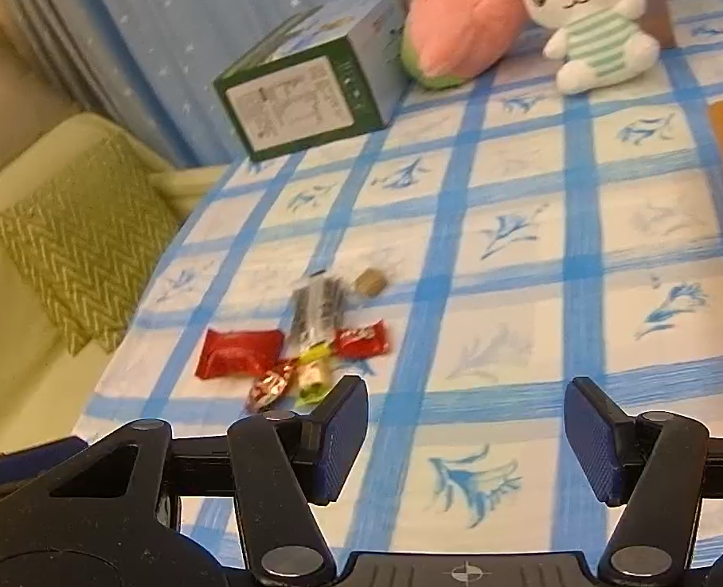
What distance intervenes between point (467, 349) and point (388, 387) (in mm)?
59

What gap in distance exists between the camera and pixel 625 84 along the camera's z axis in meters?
0.557

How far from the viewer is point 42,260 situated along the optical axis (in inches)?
47.91

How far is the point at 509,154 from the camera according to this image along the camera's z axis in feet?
1.791

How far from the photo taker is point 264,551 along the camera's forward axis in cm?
6.4

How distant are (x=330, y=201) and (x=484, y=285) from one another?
239mm

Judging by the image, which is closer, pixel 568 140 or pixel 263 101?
pixel 568 140

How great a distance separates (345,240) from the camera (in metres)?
0.560

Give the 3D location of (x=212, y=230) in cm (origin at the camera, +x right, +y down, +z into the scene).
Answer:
(-18.0, -7.2, 69.5)

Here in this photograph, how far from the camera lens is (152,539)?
64mm

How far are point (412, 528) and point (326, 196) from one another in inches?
15.76

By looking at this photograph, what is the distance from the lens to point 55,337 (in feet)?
4.463

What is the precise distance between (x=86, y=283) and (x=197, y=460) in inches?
52.03

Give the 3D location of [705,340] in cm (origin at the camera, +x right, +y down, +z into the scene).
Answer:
(20.3, 3.2, 31.3)

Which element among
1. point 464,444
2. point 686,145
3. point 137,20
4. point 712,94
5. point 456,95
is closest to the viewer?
point 464,444

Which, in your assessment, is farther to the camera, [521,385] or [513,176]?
[513,176]

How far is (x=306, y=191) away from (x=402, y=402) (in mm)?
341

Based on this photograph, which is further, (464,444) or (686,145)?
(686,145)

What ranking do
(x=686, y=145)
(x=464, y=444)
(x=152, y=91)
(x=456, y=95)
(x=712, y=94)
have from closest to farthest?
1. (x=464, y=444)
2. (x=686, y=145)
3. (x=712, y=94)
4. (x=456, y=95)
5. (x=152, y=91)

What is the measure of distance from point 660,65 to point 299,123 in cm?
44.3

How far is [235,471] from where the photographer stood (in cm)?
8.2

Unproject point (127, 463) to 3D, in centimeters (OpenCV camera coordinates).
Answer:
(-3.8, 2.7, 8.7)

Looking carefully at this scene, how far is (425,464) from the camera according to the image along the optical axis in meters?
0.346
